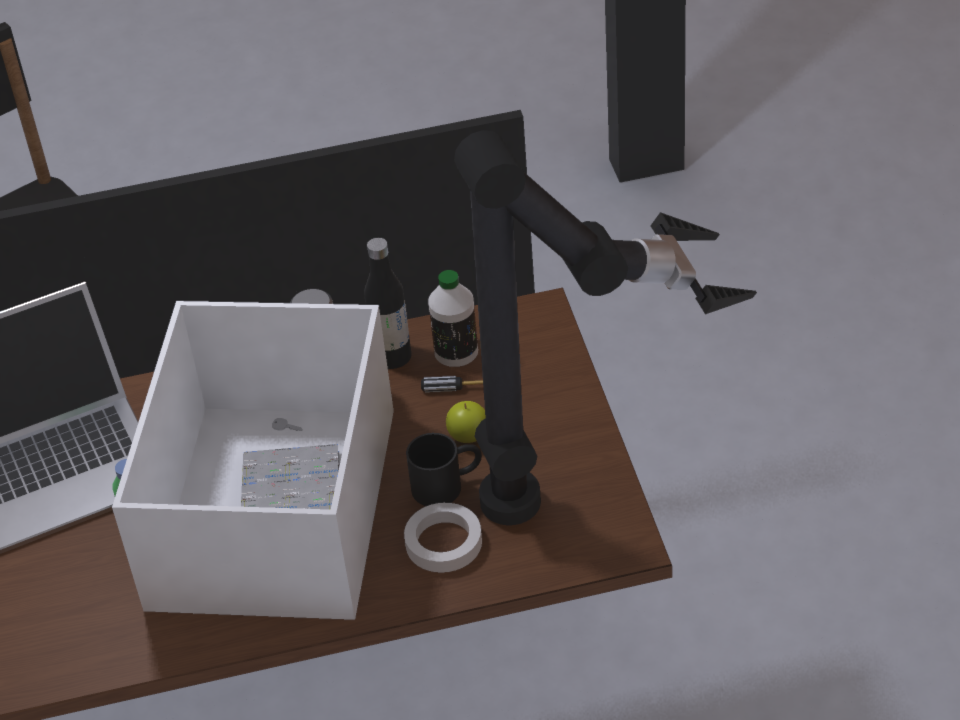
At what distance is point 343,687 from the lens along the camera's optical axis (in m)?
3.723

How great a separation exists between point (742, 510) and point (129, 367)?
4.305 feet

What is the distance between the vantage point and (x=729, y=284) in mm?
4460

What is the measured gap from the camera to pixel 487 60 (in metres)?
5.146

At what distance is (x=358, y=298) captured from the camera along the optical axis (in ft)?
11.248

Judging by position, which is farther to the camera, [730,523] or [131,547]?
[730,523]

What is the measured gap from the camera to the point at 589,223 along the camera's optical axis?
8.196 ft

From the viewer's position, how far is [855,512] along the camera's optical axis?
155.42 inches

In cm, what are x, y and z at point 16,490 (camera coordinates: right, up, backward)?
(-68.6, -19.3, -288.0)

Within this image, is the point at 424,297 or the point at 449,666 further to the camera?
the point at 449,666

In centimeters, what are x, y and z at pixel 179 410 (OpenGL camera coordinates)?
(-44.0, -7.4, -284.5)

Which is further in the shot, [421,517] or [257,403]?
[257,403]

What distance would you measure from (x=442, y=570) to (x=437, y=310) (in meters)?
0.433

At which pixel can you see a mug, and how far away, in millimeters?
[437,468], 2763 millimeters

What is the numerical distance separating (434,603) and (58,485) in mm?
613

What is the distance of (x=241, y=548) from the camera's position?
259.6 cm

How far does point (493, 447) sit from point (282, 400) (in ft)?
1.375

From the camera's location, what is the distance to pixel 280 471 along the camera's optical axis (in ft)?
9.393
